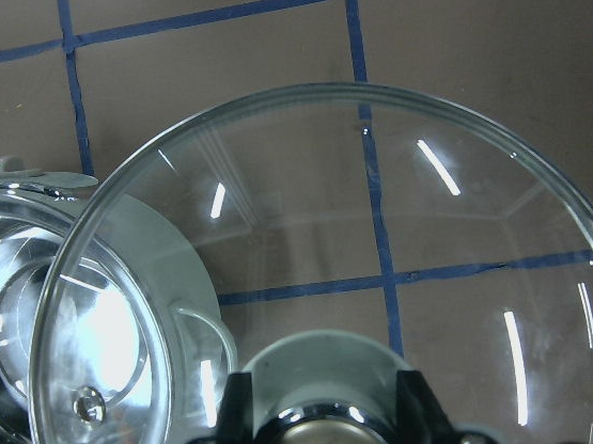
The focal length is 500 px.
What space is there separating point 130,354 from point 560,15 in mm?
417

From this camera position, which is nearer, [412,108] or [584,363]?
[412,108]

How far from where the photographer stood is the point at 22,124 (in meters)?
0.432

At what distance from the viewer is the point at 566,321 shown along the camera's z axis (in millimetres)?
403

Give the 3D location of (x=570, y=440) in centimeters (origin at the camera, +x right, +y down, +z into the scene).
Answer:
(22.2, 17.7, 40.6)

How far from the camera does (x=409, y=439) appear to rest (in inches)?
5.50

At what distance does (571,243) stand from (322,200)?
20.0cm

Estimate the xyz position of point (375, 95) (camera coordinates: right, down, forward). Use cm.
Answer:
(3.1, -5.0, 19.7)

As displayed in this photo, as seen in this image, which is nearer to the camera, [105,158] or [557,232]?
[557,232]

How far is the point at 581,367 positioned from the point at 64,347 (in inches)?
15.19

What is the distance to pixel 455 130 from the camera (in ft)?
0.651

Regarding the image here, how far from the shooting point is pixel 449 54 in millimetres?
396

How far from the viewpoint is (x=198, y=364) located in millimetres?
321

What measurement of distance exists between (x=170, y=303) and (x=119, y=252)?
0.159ft

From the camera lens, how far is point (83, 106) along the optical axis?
426 mm

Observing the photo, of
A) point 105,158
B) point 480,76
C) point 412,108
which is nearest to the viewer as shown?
point 412,108

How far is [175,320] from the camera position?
1.029ft

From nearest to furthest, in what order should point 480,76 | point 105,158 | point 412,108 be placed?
point 412,108, point 480,76, point 105,158

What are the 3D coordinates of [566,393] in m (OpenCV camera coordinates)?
(0.219, 0.139, 0.406)

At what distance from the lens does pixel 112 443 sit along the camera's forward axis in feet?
1.141

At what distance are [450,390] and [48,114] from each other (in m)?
0.416

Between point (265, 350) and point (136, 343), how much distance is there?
236mm

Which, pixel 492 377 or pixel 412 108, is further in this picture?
pixel 492 377
